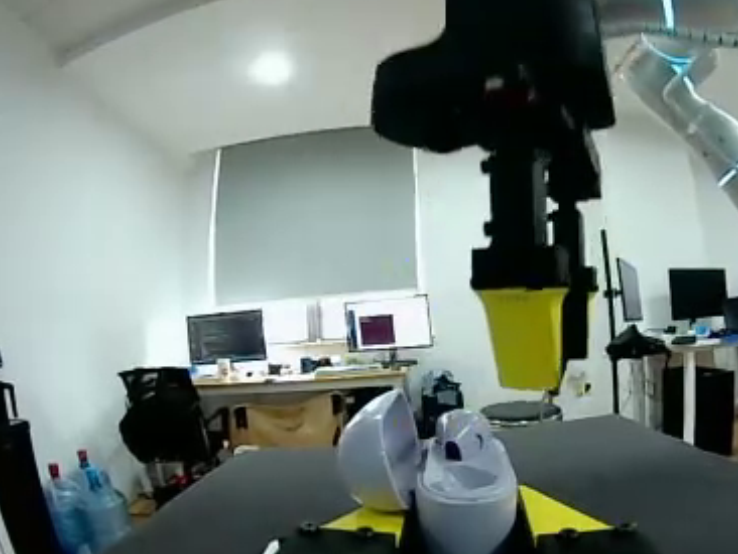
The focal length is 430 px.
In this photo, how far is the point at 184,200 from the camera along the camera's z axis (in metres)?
3.213

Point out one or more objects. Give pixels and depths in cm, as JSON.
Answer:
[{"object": "lavender earbud case", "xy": [468, 514], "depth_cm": 8.3}]

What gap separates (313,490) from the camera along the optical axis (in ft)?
1.546

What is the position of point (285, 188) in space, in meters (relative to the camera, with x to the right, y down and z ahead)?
(-0.647, -0.670, 3.137)

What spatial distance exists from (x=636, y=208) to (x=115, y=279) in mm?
3609

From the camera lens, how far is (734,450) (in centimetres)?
164.3

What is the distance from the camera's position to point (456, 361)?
9.253ft

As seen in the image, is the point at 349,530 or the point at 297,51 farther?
the point at 297,51

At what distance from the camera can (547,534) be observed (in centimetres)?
7.2

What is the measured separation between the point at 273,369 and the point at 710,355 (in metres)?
3.082

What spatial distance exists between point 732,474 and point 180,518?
606 mm

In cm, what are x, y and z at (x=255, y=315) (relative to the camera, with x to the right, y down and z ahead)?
(-76.8, 23.6, 277.0)

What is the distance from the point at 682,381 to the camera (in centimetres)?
195.1

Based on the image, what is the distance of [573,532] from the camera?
0.071m

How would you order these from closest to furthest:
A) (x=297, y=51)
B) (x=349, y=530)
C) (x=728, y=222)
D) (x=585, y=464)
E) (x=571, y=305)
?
1. (x=349, y=530)
2. (x=571, y=305)
3. (x=585, y=464)
4. (x=297, y=51)
5. (x=728, y=222)

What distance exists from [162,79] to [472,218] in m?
2.313

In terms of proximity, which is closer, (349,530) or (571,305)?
(349,530)

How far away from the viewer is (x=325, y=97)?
2669 millimetres
